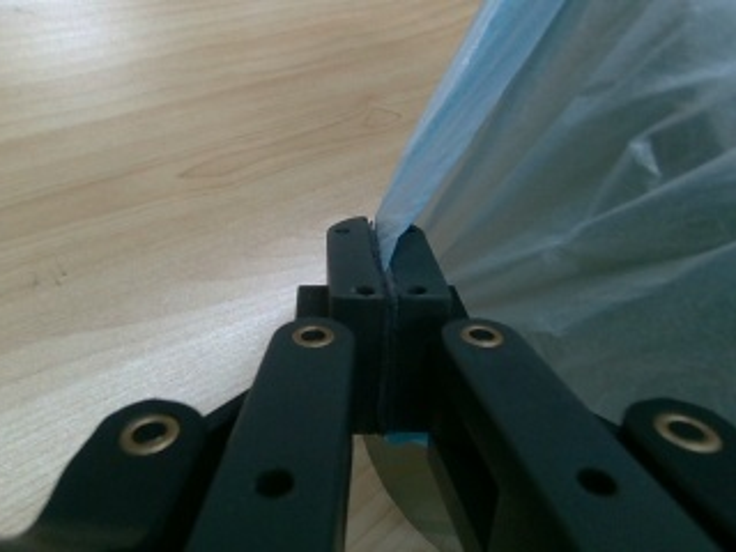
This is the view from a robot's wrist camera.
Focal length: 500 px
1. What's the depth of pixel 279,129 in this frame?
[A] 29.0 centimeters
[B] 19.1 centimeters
[A] 29.0 centimeters
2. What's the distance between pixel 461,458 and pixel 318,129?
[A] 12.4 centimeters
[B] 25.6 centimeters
[B] 25.6 centimeters
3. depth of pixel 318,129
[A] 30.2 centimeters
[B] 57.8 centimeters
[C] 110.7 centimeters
[A] 30.2 centimeters
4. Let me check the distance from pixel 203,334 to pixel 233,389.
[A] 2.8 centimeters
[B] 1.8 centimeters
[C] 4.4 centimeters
[A] 2.8 centimeters
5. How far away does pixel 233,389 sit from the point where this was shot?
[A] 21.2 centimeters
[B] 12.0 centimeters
[A] 21.2 centimeters
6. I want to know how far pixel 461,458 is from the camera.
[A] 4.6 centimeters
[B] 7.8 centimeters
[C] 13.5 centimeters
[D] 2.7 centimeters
[B] 7.8 centimeters
